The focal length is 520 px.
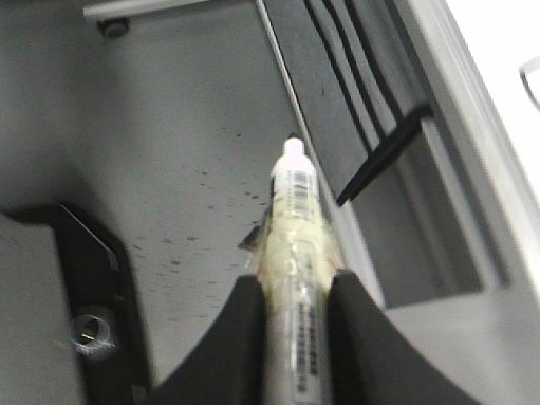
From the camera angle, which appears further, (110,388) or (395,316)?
(110,388)

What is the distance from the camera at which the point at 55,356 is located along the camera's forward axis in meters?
0.757

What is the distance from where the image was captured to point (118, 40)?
3.842 ft

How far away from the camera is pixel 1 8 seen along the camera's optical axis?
1.153 m

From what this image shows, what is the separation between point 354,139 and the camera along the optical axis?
517 mm

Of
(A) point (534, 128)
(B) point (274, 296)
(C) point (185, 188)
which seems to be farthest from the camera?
(C) point (185, 188)

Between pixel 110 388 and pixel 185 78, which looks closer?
pixel 110 388

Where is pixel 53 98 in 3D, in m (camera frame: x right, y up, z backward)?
(-0.459, 0.221, -1.123)

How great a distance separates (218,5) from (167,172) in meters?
0.427

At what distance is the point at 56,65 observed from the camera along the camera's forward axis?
1.144 meters

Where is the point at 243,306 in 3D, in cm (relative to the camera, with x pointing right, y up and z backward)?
(-0.5, -1.9, -9.9)

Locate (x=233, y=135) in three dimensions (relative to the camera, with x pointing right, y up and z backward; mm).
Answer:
(-81, 145, -1126)

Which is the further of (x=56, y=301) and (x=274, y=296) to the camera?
(x=56, y=301)

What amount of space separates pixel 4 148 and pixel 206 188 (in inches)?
16.18

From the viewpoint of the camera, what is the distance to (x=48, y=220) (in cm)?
93.7

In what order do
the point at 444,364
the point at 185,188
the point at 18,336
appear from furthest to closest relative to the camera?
the point at 185,188 > the point at 18,336 > the point at 444,364

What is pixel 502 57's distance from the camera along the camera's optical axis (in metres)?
0.265

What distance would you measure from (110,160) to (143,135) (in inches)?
3.30

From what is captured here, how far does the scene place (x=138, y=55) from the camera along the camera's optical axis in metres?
1.165

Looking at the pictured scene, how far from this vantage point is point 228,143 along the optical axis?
44.14 inches

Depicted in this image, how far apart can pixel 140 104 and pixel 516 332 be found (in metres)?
0.953

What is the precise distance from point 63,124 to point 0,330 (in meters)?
0.571

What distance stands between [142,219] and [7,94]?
1.293ft
